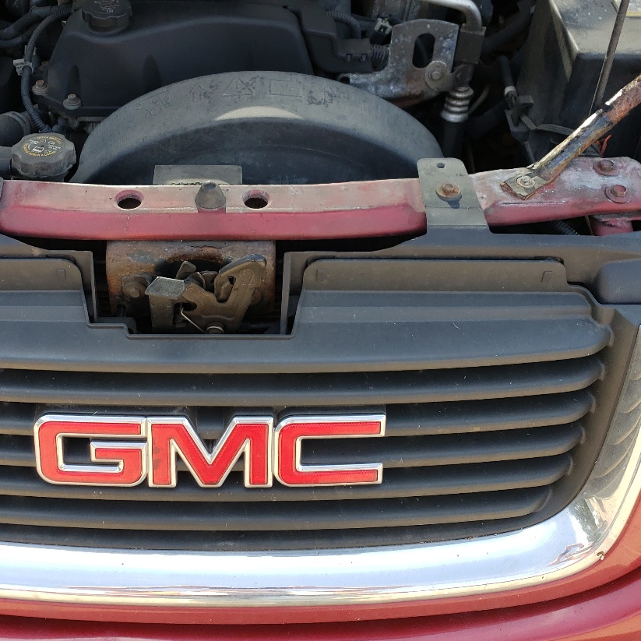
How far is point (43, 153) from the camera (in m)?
0.977
